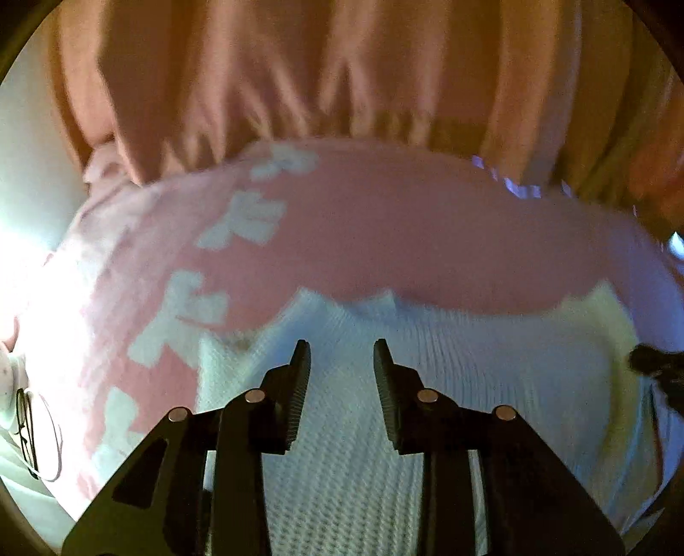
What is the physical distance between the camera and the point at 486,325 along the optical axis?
0.195 meters

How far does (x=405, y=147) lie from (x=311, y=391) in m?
0.381

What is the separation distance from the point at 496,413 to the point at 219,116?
0.431 m

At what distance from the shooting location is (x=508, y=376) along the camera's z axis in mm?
164

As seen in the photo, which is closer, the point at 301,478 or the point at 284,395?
the point at 284,395

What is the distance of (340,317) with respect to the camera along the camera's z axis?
0.199 meters

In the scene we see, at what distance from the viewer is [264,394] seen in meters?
0.077

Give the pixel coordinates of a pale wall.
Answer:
(26,141)

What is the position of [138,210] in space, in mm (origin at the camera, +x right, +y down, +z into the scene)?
(-312, -104, 300)

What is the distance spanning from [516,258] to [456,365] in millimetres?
159

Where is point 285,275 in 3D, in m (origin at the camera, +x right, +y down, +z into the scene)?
(-0.051, -0.003, 0.232)

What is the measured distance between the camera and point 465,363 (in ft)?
0.572

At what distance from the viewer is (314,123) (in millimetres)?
349

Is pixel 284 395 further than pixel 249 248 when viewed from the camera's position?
No

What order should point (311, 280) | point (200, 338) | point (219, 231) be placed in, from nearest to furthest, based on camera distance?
point (200, 338) < point (311, 280) < point (219, 231)

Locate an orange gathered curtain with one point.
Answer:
(342, 73)

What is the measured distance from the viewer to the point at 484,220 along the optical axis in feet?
0.943

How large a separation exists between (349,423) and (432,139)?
406 millimetres

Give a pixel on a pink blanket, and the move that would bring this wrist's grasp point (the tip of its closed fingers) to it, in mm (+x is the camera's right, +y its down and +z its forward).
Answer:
(428, 240), offset (90, -75, 131)

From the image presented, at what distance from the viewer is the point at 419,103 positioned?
310 mm
